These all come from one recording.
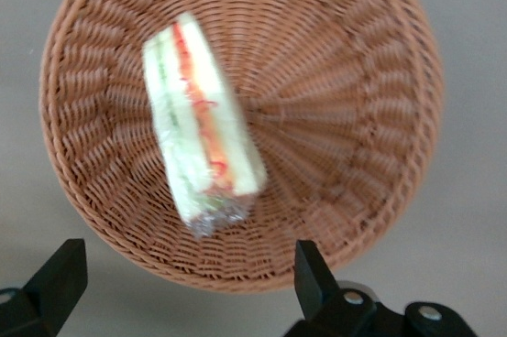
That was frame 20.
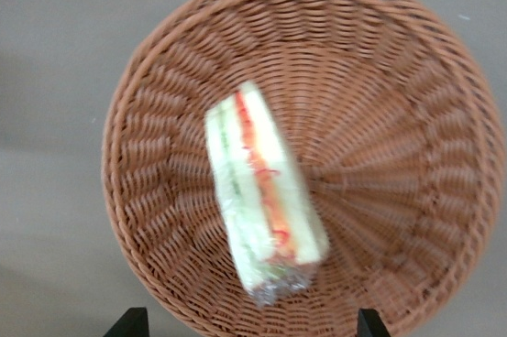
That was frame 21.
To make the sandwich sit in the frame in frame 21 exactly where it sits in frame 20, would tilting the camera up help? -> no
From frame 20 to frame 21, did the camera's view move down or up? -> up
